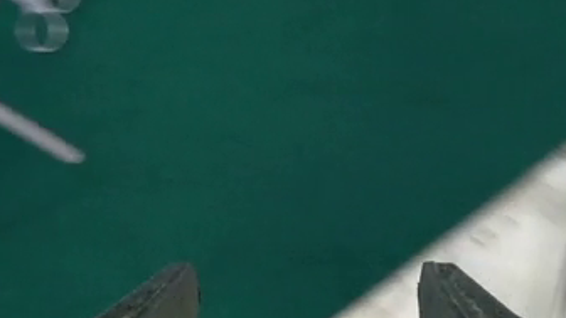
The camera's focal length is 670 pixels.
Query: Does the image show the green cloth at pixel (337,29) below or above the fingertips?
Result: Above
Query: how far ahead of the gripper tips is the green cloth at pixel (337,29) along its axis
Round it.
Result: Around 0.21 m
